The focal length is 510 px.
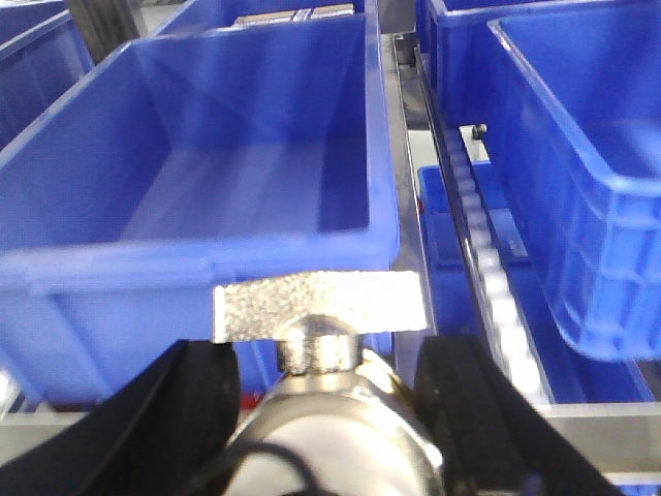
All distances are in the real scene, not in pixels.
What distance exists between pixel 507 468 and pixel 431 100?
30.14 inches

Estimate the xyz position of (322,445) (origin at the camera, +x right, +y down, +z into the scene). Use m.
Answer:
(0.001, 0.041, 0.095)

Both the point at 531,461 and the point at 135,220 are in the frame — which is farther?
the point at 135,220

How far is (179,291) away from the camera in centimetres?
33.2

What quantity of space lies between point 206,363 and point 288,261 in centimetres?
19.1

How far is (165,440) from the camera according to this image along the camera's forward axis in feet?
0.284

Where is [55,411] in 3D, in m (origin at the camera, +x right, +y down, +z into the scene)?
(-0.231, 0.164, 0.451)

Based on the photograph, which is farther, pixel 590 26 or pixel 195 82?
pixel 195 82

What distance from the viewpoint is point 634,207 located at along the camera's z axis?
32.8cm

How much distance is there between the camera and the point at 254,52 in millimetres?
702

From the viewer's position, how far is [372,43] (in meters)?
0.554

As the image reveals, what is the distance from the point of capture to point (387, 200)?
32.2 centimetres

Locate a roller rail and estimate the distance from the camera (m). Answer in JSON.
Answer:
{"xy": [496, 280], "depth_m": 0.508}

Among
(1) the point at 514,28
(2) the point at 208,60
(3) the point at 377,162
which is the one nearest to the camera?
(3) the point at 377,162

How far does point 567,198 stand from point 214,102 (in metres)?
0.512

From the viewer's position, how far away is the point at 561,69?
665 mm

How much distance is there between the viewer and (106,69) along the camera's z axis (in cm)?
61.0

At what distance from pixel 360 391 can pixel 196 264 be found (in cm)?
22.1
